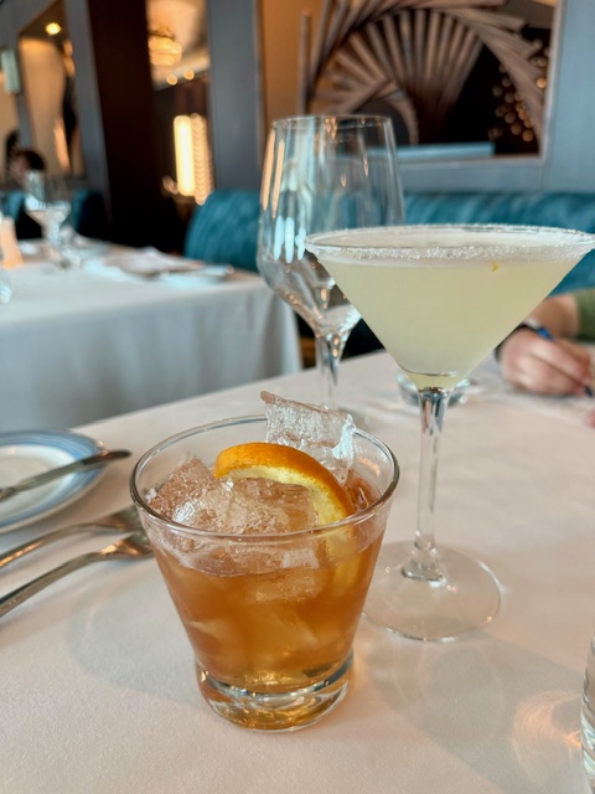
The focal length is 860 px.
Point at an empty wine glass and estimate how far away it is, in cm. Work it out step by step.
Pixel: (321, 202)
Opposite edges: (321, 401), (334, 118)
Apparent size = sqrt((334 - 321)^2 + (401 - 118)^2) = 283 px
Physical size: about 16.5 cm
Distance = focal length * physical size / apparent size = 860 * 16.5 / 283 = 50.1 cm
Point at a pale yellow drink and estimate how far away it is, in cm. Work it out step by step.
Pixel: (444, 288)
Opposite edges: (345, 293), (570, 268)
Apparent size = sqrt((570 - 345)^2 + (293 - 268)^2) = 226 px
Physical size: about 8.6 cm
Distance = focal length * physical size / apparent size = 860 * 8.6 / 226 = 32.7 cm
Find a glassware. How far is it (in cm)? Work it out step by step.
Pixel: (268, 588)
Opposite edges: (236, 419), (295, 727)
Apparent size = sqrt((295 - 236)^2 + (727 - 419)^2) = 314 px
Physical size: about 10.4 cm
Distance = focal length * physical size / apparent size = 860 * 10.4 / 314 = 28.5 cm
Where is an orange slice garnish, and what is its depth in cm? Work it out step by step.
Pixel: (288, 474)
Opposite edges: (223, 449), (355, 508)
Apparent size = sqrt((355 - 223)^2 + (508 - 449)^2) = 145 px
Physical size: about 4.9 cm
Distance = focal length * physical size / apparent size = 860 * 4.9 / 145 = 29.1 cm
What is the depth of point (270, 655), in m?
0.29
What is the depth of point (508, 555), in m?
0.38
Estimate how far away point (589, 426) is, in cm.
50.2
